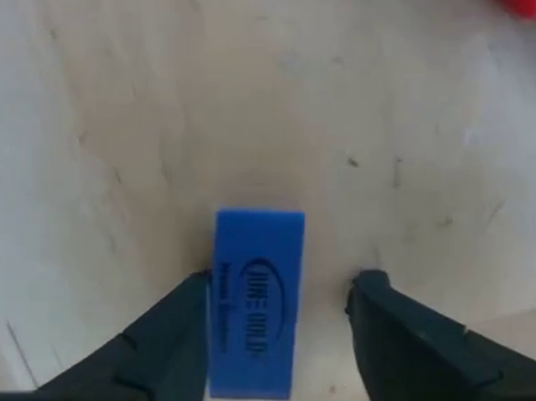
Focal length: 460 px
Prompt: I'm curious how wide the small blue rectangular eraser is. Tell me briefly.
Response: The breadth of the small blue rectangular eraser is about 17 millimetres.

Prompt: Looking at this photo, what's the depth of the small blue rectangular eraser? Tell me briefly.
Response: Along the camera's viewing axis, the small blue rectangular eraser is 92 millimetres out.

